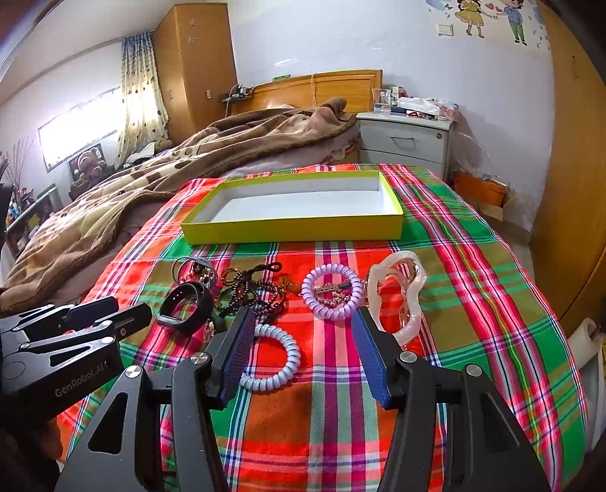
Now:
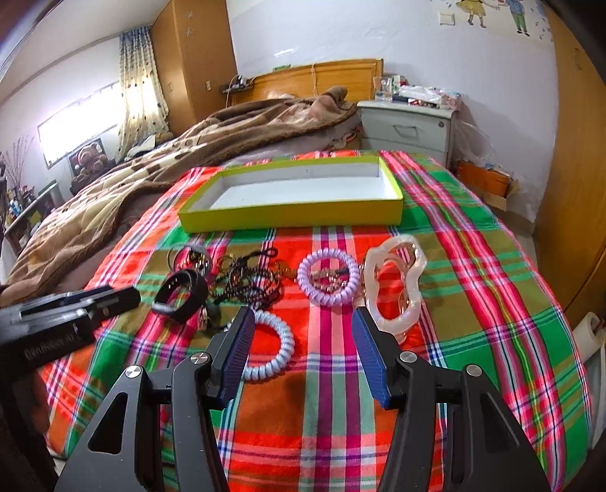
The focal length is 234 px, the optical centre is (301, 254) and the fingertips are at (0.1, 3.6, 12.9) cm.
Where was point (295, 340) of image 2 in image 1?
[300, 353]
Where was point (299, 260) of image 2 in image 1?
[302, 275]
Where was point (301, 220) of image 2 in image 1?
[303, 234]
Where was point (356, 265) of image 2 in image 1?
[359, 281]
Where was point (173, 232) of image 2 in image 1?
[176, 243]
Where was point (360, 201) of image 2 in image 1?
[361, 216]
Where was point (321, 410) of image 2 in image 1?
[327, 419]
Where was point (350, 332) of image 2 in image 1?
[353, 344]
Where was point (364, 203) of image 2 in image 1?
[365, 218]
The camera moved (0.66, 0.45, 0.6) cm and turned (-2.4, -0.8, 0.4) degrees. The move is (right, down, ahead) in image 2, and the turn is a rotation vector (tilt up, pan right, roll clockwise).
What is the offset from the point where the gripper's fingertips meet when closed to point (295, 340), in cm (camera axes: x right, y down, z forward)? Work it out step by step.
In image 1: (300, 353)
Lens distortion: small
Without the rotation = (300, 353) rotated by (2.4, 0.8, -0.4) degrees = (304, 342)
Disparity in x = 304 - 295 = 9 px, too small to triangulate
Depth by eye ≈ 15.8 cm
Right of the camera ≈ -0.4 cm
Down from the camera ≈ 6.2 cm
From the fingertips = (right, down, depth) - fingertips = (-0.4, 6.2, 15.8) - (0.1, 3.6, 12.9) = (-0.5, 2.6, 2.9) cm
Would the fingertips close on that exact spot? no
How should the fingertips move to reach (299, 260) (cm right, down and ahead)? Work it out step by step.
In image 1: (302, 275)
Lens distortion: small
Without the rotation = (302, 275) rotated by (2.4, 0.8, -0.4) degrees = (305, 265)
Disparity in x = 305 - 299 = 6 px, too small to triangulate
Depth by eye ≈ 22.4 cm
Right of the camera = (x - centre x) × depth / focal length = (299 - 301) × 22.4 / 234 = -0.2 cm
Down from the camera = (y - centre y) × depth / focal length = (260 - 254) × 22.4 / 234 = 0.6 cm
From the fingertips = (right, down, depth) - fingertips = (-0.2, 0.6, 22.4) - (0.1, 3.6, 12.9) = (-0.3, -3.0, 9.5) cm
Would the fingertips close on that exact spot? no
